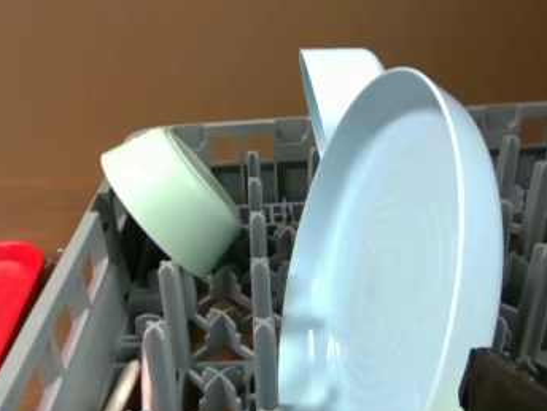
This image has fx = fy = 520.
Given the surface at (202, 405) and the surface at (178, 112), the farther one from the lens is the surface at (178, 112).
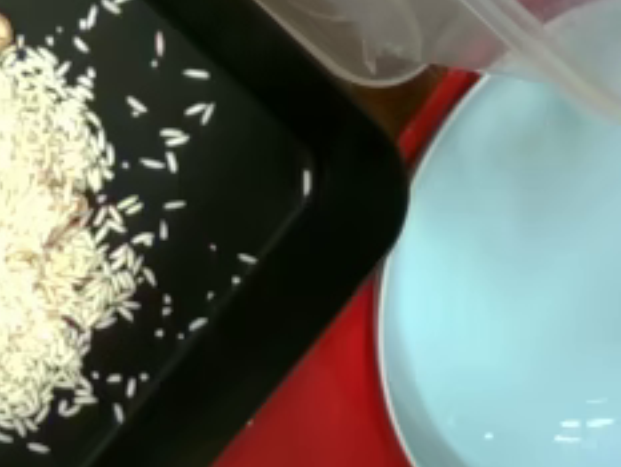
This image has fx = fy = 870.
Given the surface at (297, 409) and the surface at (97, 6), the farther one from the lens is the surface at (297, 409).
